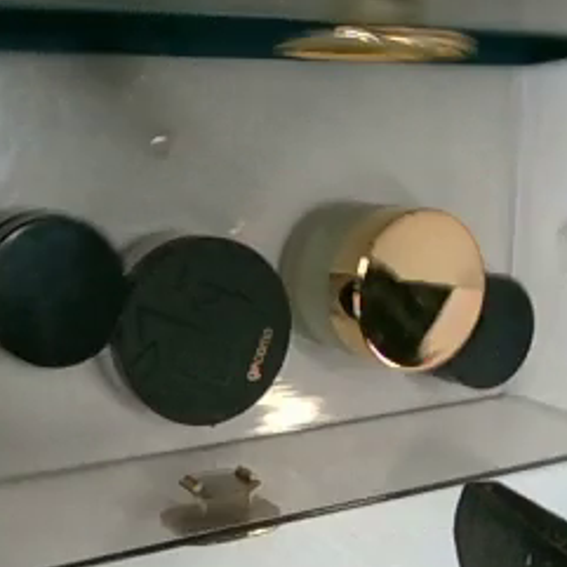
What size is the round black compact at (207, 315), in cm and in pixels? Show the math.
True span: about 5.9 cm
Edge pixels: (181, 421), (226, 241)
Span in the image = sqrt((226 - 181)^2 + (421 - 241)^2) = 186 px
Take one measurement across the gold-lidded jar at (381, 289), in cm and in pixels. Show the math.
True span: about 4.9 cm
Edge pixels: (373, 357), (392, 208)
Span in the image = sqrt((392 - 373)^2 + (357 - 208)^2) = 150 px
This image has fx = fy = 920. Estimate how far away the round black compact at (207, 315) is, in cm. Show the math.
Distance from the camera = focal length * true span / span in the image = 920 * 5.9 / 186 = 29.2 cm
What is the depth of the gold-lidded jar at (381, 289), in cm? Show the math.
Distance from the camera = focal length * true span / span in the image = 920 * 4.9 / 150 = 30.1 cm
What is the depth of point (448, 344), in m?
0.319
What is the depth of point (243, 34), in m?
0.314
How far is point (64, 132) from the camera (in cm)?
29.4
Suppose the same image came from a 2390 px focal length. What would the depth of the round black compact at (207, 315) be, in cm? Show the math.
Distance from the camera = focal length * true span / span in the image = 2390 * 5.9 / 186 = 75.8 cm
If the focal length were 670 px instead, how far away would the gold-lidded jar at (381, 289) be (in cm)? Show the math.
Distance from the camera = focal length * true span / span in the image = 670 * 4.9 / 150 = 21.9 cm
